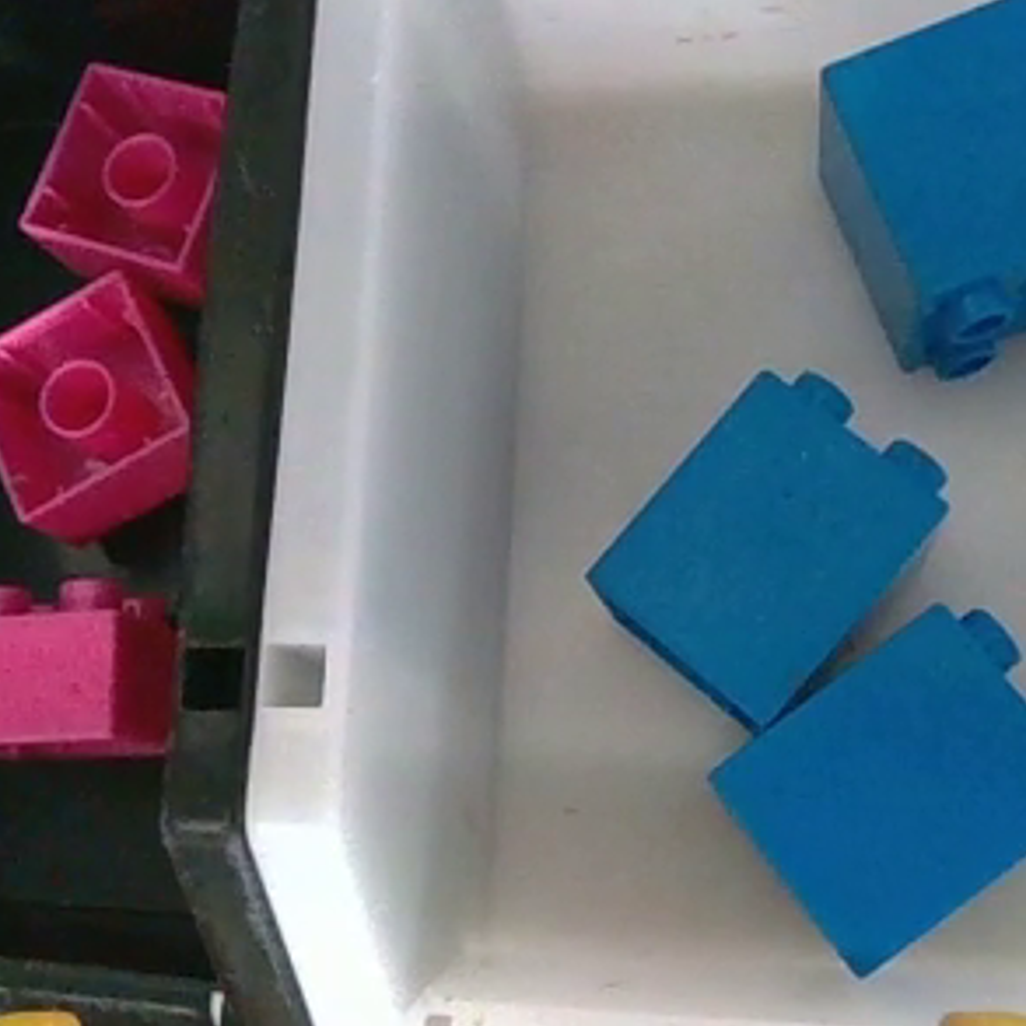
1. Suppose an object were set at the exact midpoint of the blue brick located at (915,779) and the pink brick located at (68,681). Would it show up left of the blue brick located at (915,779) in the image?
yes
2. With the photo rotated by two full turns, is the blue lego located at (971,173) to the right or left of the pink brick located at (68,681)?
right
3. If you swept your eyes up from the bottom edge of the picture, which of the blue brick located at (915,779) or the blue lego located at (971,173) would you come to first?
the blue brick
